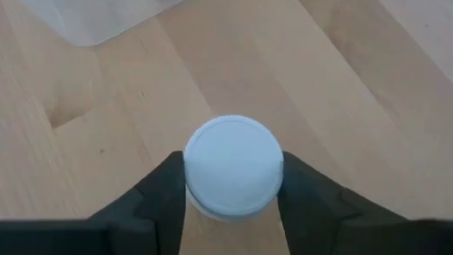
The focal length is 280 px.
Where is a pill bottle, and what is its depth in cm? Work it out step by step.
Location: (233, 168)
Opposite edges: (230, 115), (238, 218)
Size in pixels = sqrt((238 - 230)^2 + (218 - 115)^2) = 103 px
True size: about 3.6 cm
Distance from the camera = focal length * true size / size in pixels = 280 * 3.6 / 103 = 9.8 cm
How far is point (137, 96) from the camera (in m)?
0.180
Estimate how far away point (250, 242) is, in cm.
15.2
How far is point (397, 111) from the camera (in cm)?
16.9
